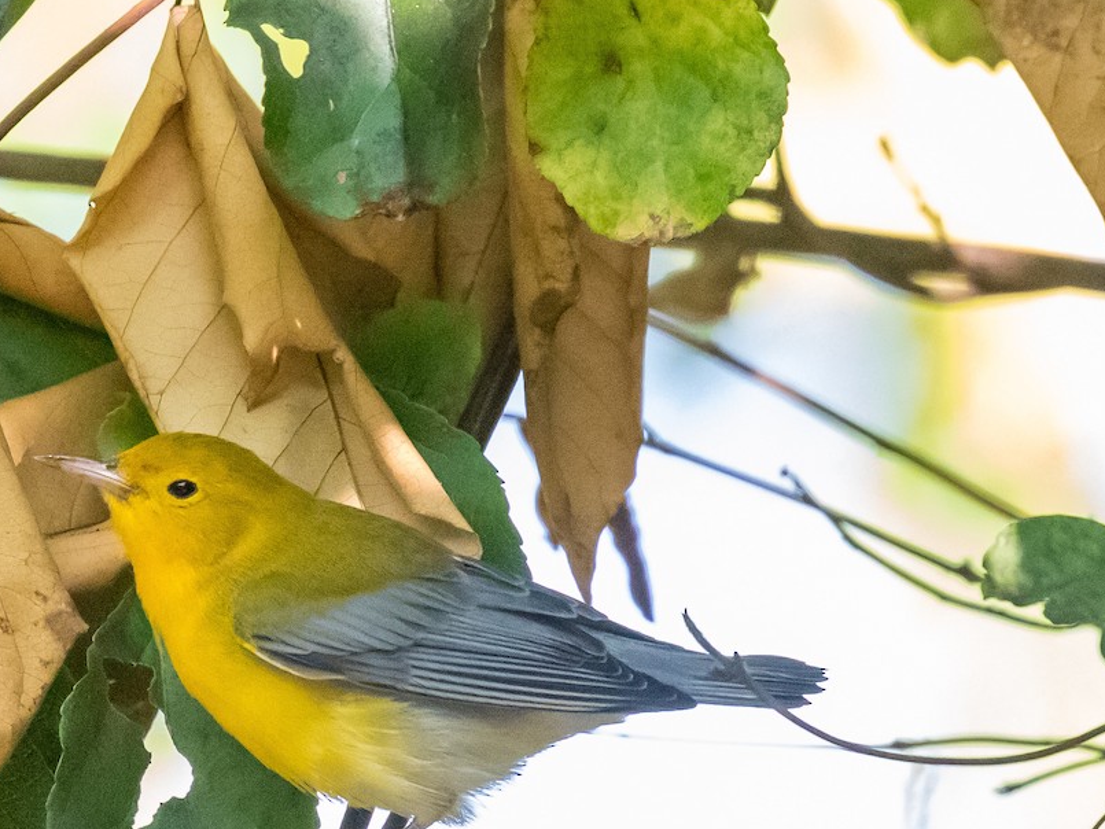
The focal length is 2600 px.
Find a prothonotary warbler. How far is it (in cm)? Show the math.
Position in the image: (375, 638)
Opposite edges: (52, 460), (796, 704)
Size in pixels = √((796 - 52)² + (704 - 460)²) = 783 px
Physical size ≈ 15.5 cm
Distance from the camera = focal length · physical size / size in pixels = 2600 · 15.5 / 783 = 51.5 cm
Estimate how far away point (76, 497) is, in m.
0.431
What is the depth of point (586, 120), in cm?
38.5
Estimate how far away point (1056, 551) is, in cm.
40.0
